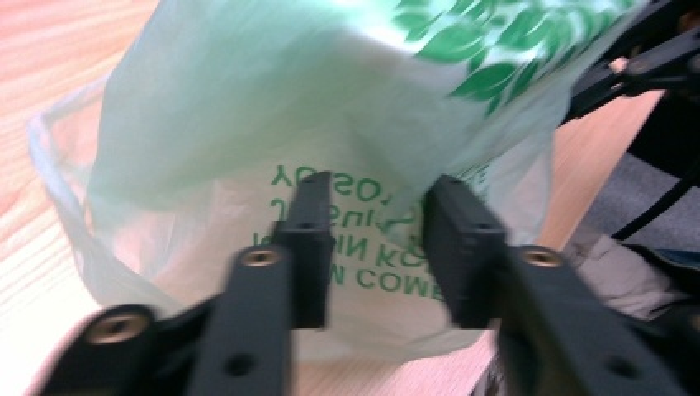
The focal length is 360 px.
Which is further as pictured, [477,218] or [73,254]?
[73,254]

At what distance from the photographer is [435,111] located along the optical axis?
0.299 feet

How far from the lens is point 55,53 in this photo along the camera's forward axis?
278mm

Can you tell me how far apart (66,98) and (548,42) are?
0.30m

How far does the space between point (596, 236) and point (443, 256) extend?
35.1 centimetres

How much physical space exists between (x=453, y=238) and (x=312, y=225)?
33 millimetres

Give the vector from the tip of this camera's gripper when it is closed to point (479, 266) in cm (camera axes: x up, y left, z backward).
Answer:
(-0.8, -1.9, 3.4)

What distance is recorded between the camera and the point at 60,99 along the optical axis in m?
0.25

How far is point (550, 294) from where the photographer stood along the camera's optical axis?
0.204 feet

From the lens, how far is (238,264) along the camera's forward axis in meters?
0.07

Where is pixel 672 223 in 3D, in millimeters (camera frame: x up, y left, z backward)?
(-82, -1052, -1159)

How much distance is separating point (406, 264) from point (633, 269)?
0.33m

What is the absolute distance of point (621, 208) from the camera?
1.19 meters

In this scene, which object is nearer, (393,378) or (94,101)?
(393,378)

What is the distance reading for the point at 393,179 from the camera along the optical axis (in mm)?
103

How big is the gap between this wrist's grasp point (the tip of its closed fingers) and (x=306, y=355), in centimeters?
10.0

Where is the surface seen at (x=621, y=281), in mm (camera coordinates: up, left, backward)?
(-76, -250, -327)

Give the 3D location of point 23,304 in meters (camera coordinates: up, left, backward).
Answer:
(-0.052, 0.160, -0.175)

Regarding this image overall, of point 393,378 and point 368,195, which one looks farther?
point 393,378

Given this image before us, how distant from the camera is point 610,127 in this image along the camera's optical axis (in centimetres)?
33.1

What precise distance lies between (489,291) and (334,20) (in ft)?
0.27

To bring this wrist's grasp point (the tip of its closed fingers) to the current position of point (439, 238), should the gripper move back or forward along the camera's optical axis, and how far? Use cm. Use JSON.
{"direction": "back", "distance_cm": 2.2}

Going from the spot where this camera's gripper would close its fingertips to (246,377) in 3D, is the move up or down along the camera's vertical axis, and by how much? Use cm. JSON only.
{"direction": "down", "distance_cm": 1.7}

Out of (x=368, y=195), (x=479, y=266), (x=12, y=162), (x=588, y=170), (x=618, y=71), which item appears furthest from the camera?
(x=588, y=170)

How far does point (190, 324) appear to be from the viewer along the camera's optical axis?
0.215 feet

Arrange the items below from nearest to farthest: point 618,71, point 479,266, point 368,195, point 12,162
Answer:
point 479,266 < point 368,195 < point 618,71 < point 12,162

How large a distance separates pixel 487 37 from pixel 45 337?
0.22 meters
